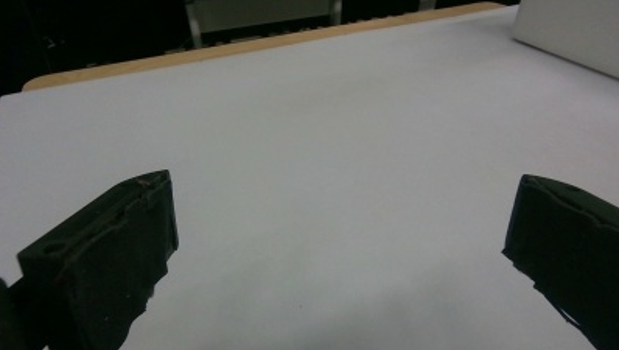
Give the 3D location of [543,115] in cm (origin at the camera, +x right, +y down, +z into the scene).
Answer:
(20.9, -5.3, 29.9)

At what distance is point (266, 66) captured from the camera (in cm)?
38.7

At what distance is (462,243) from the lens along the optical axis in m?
0.193

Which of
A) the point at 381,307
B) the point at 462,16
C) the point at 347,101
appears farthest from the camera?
the point at 462,16

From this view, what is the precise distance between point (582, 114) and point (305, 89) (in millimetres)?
255

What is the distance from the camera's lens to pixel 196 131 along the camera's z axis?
0.285 m

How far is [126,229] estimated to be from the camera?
6.8 centimetres

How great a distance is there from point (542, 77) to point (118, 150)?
0.422 metres

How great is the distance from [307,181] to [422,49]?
0.290 metres

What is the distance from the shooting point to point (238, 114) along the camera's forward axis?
30.5 centimetres

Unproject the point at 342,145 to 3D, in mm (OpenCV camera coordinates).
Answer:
(26, -23, 267)

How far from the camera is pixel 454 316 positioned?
160mm

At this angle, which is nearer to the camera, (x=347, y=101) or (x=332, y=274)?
(x=332, y=274)

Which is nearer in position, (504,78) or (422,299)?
(422,299)

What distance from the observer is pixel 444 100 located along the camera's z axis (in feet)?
1.054

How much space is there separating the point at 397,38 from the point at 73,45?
1.814 meters

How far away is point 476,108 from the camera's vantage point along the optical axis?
31.1cm

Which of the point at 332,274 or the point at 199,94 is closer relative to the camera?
the point at 332,274

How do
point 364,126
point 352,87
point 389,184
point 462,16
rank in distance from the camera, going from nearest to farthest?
point 389,184 → point 364,126 → point 352,87 → point 462,16

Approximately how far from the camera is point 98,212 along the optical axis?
67 millimetres

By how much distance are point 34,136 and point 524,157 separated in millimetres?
395

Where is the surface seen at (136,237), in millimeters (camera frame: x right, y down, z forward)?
(-37, 13, 71)

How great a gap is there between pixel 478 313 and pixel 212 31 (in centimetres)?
176.0
